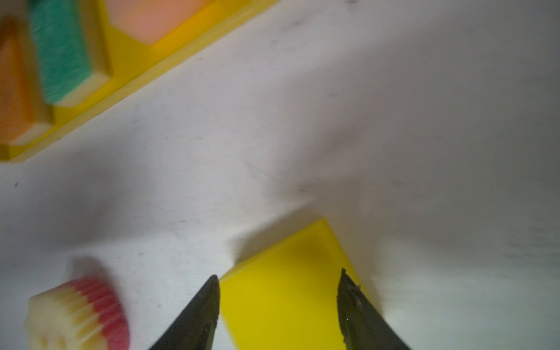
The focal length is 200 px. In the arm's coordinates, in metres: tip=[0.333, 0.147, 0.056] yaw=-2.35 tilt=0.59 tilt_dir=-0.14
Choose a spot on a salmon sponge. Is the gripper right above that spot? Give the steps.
Salmon sponge: pixel (76, 318)
Spot straight below the gripper: (301, 248)
Offset right in the picture ≈ -0.203 m
Offset up in the picture ≈ -0.076 m
Picture right, in the arm's axes = (cos(yaw), sin(yaw)) = (cos(-2.35), sin(-2.35)) = (-0.703, -0.711)
Picture up, in the arm's axes = (-sin(yaw), cos(yaw)) = (0.711, -0.703)
Move = offset right × picture right + offset up × picture up = -0.203 × (-0.703, -0.711) + (-0.076) × (0.711, -0.703) = (0.089, 0.198) m
New position = tip + move = (0.333, 0.147) + (0.089, 0.198) = (0.422, 0.345) m
Length of the move = √(0.089² + 0.198²) = 0.217 m
Lined up (within 0.02 m)? 0.217 ≥ 0.02, so no
